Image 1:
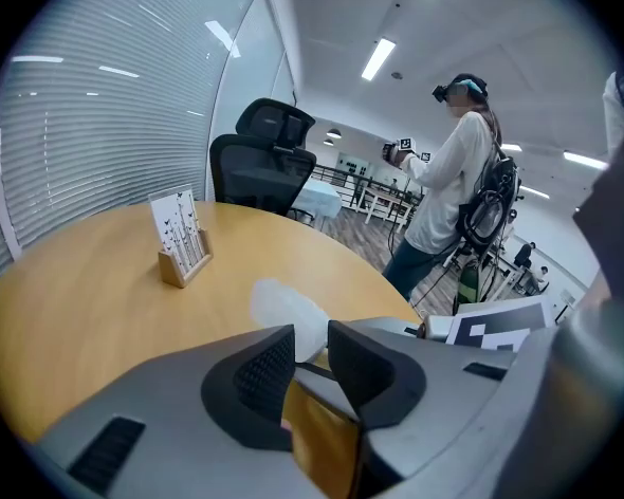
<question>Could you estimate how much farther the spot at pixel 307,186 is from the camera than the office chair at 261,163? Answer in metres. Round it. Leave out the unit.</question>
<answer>0.82</answer>
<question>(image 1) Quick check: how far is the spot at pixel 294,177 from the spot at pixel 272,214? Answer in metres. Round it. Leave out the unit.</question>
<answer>0.28</answer>
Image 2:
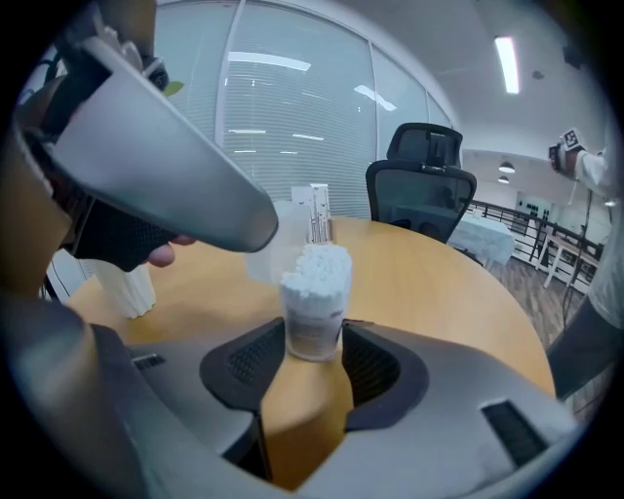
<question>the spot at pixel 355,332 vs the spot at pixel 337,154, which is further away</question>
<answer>spot at pixel 337,154</answer>
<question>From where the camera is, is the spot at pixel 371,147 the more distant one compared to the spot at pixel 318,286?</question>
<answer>yes</answer>
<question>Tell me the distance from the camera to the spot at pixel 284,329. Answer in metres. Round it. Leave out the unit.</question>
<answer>0.10</answer>
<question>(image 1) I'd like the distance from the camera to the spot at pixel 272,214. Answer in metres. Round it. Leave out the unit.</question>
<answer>0.60</answer>
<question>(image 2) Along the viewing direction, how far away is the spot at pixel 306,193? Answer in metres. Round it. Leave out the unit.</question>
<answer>0.31</answer>
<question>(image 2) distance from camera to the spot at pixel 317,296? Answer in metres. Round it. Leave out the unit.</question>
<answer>0.09</answer>
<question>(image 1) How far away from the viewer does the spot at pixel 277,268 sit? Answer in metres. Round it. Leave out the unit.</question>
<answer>0.33</answer>
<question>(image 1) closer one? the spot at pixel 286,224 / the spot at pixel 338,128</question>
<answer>spot at pixel 286,224</answer>
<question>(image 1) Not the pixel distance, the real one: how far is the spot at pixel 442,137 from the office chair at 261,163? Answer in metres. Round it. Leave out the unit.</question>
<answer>5.02</answer>
